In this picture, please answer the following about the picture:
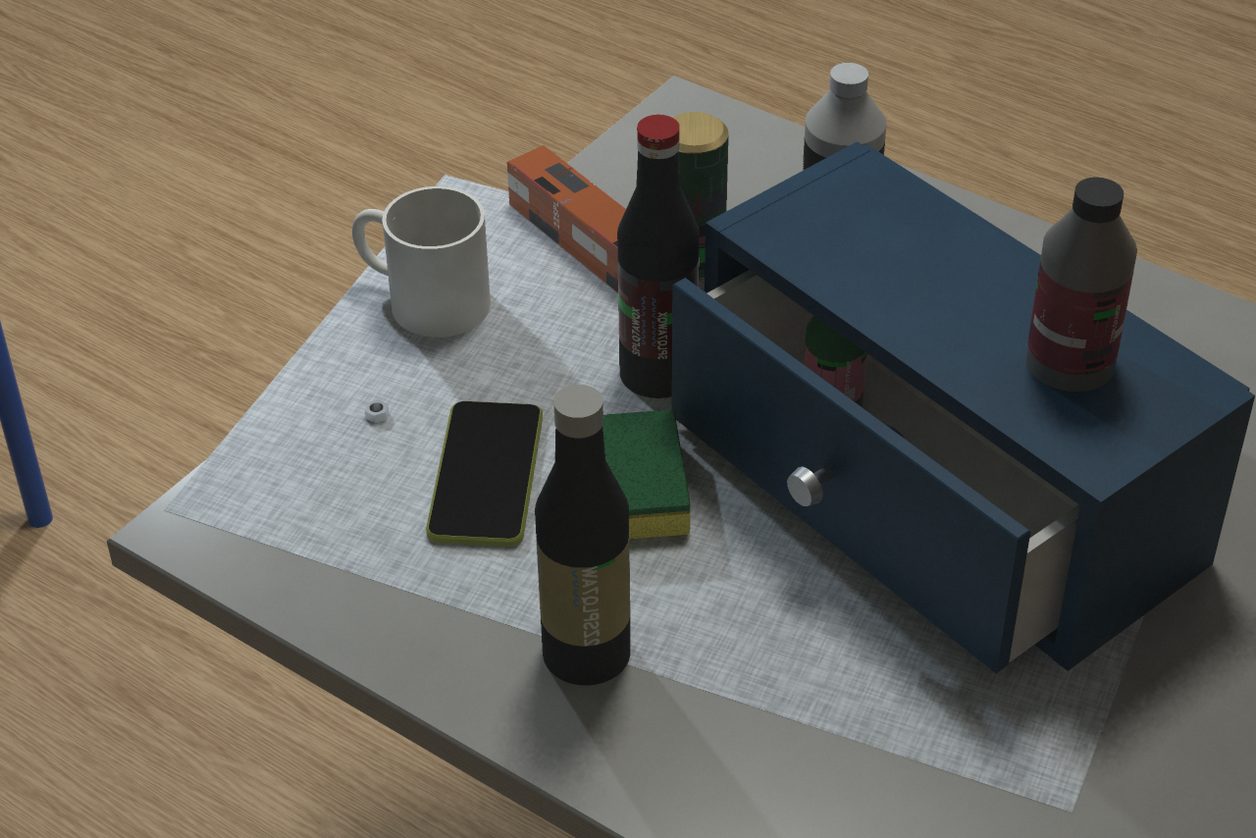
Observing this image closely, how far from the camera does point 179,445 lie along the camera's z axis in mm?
2616

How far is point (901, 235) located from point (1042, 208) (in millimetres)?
1429

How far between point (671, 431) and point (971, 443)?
8.71 inches

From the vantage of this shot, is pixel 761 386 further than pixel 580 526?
Yes

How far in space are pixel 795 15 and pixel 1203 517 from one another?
6.323 feet

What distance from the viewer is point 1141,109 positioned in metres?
3.102

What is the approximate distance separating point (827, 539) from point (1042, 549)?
188mm

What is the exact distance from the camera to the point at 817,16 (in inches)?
129.35

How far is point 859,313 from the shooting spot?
4.920ft

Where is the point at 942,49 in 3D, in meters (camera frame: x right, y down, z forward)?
(0.461, -0.542, 3.217)

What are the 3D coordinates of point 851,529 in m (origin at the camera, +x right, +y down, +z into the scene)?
(0.154, 0.076, 1.512)

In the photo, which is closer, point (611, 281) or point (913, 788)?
point (913, 788)

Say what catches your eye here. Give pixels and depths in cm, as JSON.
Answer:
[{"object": "bottle", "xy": [654, 259], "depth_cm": 158.4}, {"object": "sponge", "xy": [649, 471], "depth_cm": 157.4}]

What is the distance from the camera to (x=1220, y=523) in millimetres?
1513

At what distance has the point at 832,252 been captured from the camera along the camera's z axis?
154.8 cm

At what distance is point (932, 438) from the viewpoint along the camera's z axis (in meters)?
1.616

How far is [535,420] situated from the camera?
164.7 cm

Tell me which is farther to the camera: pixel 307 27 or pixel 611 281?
pixel 307 27
